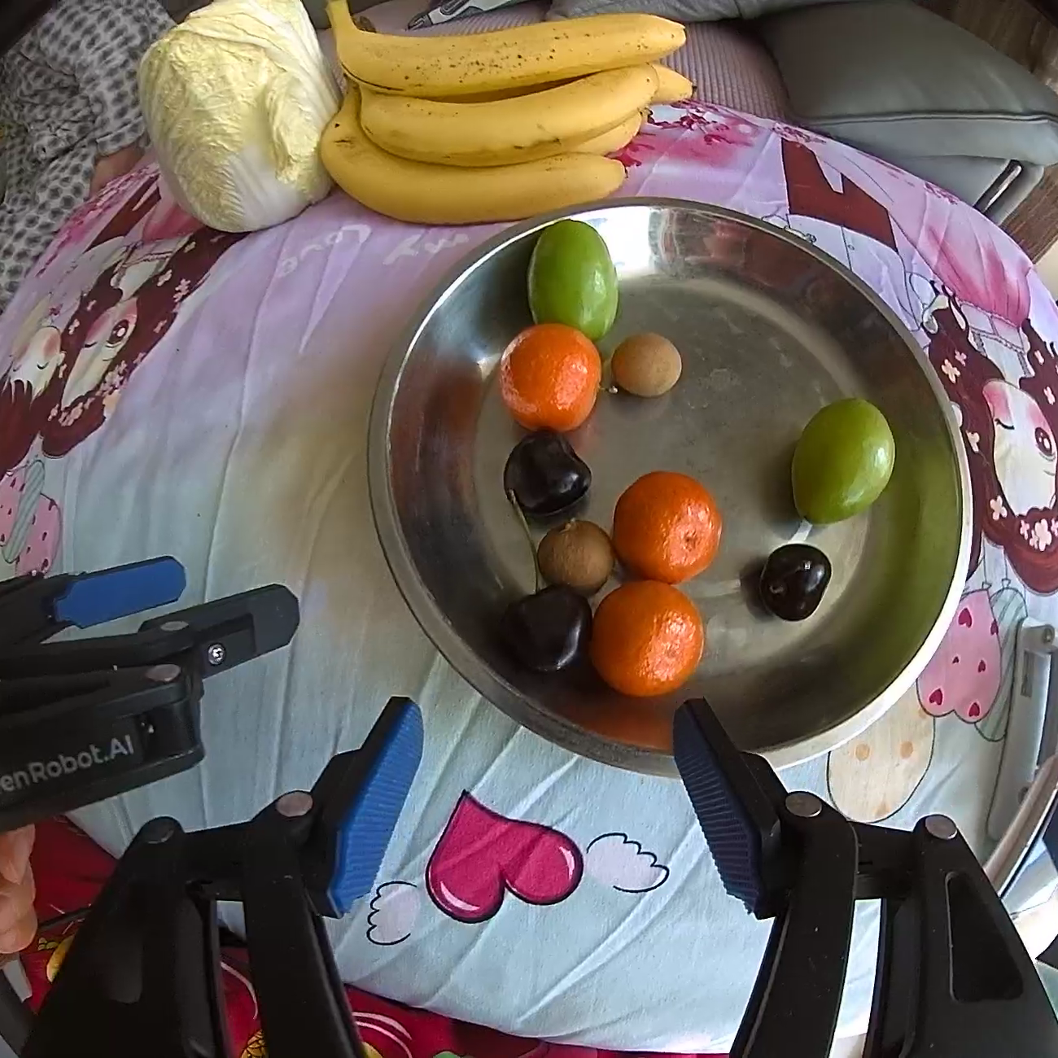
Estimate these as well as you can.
Question: Would you say the dark cherry near (544, 630) is wider than 6.8 cm?
Answer: no

Question: Depth estimate for the small brown fruit near (576, 556), please. I need it in cm. Use a full sentence.
Answer: The camera is separated from the small brown fruit near (576, 556) by 16.4 cm.

Question: Calculate the distance from the steel bowl near (776, 332) to the dark cherry near (544, 630). I need it in cm. Use a full sentence.
Answer: Taking depth into account, the steel bowl near (776, 332) and the dark cherry near (544, 630) are 17.6 cm apart.

Question: Compared to 1.1 cm, is the small brown fruit near (576, 556) wider?
Answer: yes

Question: Give me the range from the camera to the steel bowl. I need it in cm. Use a full sentence.
Answer: The z-distance from the camera to the steel bowl is 19.7 cm.

